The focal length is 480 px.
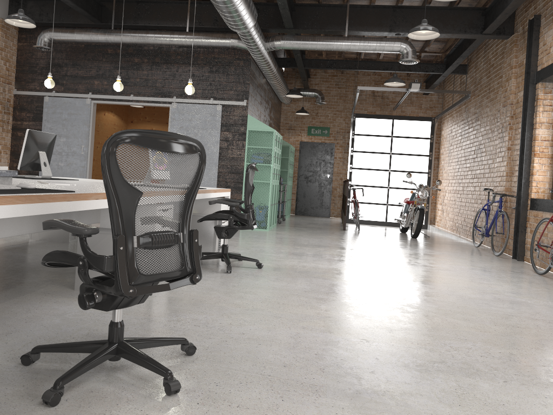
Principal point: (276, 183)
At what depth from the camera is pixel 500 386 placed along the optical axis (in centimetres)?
229

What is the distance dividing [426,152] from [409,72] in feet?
10.2

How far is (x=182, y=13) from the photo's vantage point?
8.63 m

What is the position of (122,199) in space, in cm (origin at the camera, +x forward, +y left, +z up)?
(191, 62, -7)

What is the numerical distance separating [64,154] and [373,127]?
26.5ft

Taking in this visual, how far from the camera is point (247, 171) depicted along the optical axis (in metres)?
4.66

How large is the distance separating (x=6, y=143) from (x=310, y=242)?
6.19 meters

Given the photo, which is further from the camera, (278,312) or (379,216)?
(379,216)

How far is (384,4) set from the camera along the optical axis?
8.62 m

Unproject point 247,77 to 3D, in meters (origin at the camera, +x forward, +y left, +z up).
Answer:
(8.71, 0.53, 1.93)

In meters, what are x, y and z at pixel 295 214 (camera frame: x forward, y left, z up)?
(13.61, -0.53, -0.90)

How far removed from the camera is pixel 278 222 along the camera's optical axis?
10293 millimetres

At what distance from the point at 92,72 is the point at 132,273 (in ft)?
26.6

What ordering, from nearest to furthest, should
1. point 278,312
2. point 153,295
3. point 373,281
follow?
point 278,312, point 153,295, point 373,281

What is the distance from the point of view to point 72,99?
29.8ft

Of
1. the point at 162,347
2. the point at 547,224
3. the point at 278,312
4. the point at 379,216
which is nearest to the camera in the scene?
the point at 162,347

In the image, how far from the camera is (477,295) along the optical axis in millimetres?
4343

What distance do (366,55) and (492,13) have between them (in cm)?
468

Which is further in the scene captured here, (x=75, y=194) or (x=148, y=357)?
(x=75, y=194)

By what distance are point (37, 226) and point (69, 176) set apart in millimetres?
5810

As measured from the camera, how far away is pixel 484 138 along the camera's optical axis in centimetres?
917

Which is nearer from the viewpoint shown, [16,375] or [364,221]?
[16,375]

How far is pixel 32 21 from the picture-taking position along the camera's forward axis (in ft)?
20.0
